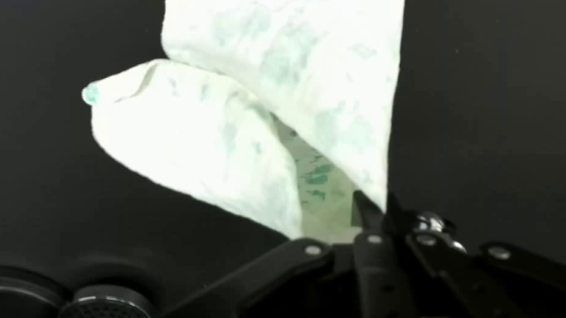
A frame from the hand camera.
### Is point column 84, row 315 more distant from the camera than 200 mm? Reply YES or NO.
YES

### how far apart point column 105, row 289 and point column 84, row 315
Answer in mm. Roughly is fine.
I get 33 mm.

### Point column 105, row 289: more than 800 mm from the lens or not? Reply YES or NO.
NO

